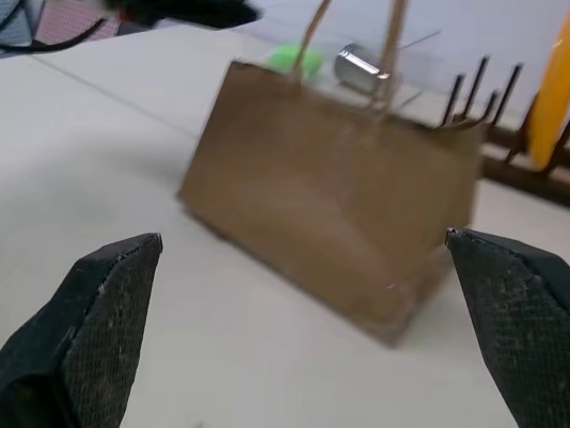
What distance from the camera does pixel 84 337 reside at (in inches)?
2.41

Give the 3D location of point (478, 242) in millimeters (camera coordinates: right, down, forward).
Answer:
(41, 6, 91)

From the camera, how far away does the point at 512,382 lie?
79 millimetres

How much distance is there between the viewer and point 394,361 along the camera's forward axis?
0.26 metres

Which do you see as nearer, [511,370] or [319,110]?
[511,370]

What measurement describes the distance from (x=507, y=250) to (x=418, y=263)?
16.7 centimetres

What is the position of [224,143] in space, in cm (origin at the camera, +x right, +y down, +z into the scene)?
(-4.6, -5.4, 31.8)

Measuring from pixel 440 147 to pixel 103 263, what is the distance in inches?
8.17

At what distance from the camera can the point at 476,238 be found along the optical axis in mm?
93

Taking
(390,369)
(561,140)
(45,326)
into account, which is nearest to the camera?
(45,326)

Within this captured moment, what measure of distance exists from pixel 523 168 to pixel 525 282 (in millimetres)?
433

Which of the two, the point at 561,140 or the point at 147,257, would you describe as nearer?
the point at 147,257

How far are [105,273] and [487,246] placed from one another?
0.07 m

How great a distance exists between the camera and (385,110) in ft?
0.84

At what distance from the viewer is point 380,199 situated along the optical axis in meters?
0.26

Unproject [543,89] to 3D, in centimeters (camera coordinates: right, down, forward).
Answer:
(23.3, -11.3, 38.7)

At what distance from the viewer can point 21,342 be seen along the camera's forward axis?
5.9 cm

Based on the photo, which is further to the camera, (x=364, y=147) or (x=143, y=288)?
(x=364, y=147)

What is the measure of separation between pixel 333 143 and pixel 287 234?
0.07m

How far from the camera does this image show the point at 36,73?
557 mm

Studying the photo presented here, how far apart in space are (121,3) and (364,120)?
0.577 ft

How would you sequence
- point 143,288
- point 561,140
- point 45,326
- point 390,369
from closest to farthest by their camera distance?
1. point 45,326
2. point 143,288
3. point 390,369
4. point 561,140

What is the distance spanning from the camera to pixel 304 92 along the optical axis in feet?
0.92
